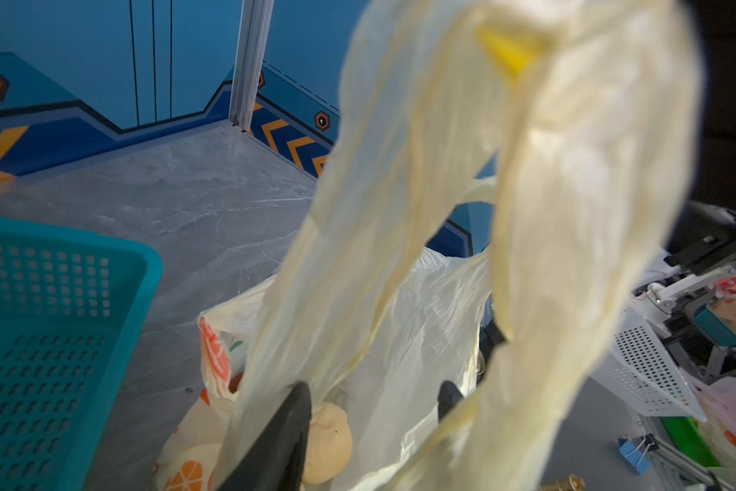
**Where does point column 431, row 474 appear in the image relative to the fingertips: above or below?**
Below.

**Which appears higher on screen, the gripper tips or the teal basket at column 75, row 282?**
The teal basket at column 75, row 282.

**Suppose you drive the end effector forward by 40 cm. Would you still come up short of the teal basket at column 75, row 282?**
Nope.

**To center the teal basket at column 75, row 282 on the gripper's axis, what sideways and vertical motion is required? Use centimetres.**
31.1 left and 7.6 down

